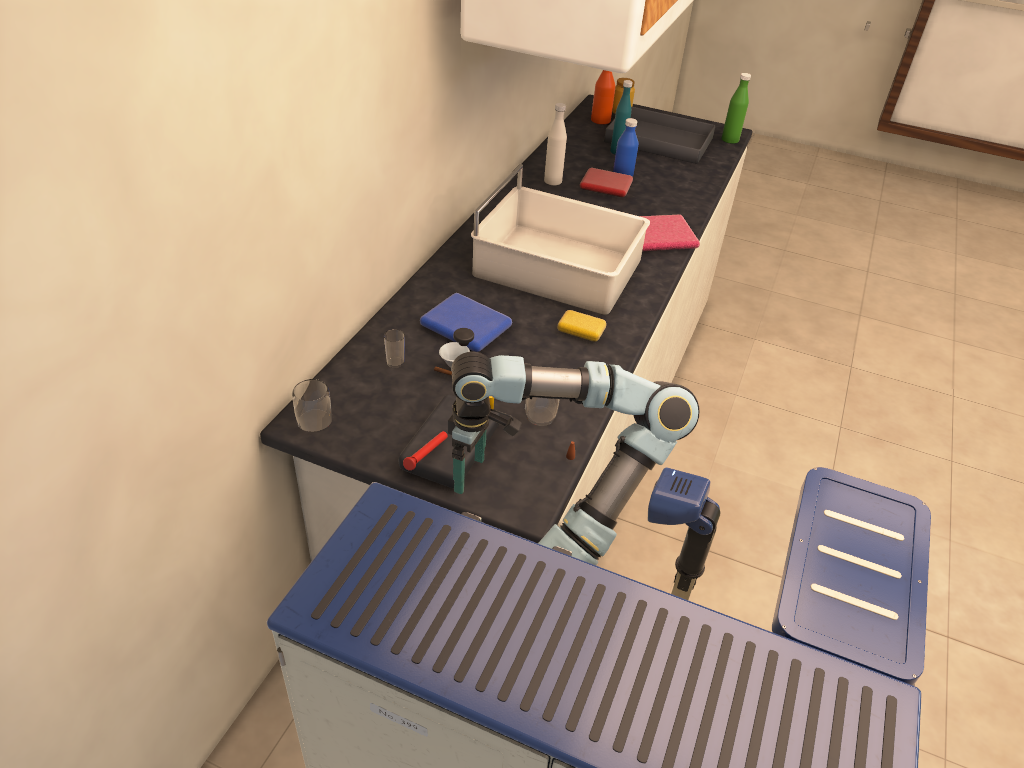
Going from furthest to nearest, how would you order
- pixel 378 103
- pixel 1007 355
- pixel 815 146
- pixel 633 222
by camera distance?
1. pixel 815 146
2. pixel 1007 355
3. pixel 633 222
4. pixel 378 103

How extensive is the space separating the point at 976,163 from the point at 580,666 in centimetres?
550.0

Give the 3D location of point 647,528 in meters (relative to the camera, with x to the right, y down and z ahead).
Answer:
(0.500, 0.533, 3.012)

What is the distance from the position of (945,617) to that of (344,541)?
247.9cm

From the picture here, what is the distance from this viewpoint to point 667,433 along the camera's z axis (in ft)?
4.742

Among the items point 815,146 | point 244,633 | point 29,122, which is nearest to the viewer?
point 29,122

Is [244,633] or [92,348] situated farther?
[244,633]

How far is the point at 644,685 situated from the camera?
3.164 feet

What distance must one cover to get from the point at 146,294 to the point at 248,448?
0.586m

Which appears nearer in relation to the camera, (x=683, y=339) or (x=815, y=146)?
(x=683, y=339)

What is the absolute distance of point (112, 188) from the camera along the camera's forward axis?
1.372 meters

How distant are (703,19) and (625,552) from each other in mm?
4022

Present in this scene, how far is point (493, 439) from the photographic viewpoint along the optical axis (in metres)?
2.053

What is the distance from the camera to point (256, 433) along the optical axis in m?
2.022

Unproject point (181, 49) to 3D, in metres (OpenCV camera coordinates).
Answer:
(-0.574, -0.581, 1.420)

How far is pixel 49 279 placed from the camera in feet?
4.297

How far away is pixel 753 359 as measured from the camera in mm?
3806

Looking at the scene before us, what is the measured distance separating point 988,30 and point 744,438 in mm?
3085

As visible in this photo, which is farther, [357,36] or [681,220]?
[681,220]

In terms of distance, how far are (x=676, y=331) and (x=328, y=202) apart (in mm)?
1576

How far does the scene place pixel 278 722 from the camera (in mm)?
2387

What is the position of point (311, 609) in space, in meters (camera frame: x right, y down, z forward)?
(-0.249, 0.280, 1.015)

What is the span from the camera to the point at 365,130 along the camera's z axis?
2.065 meters
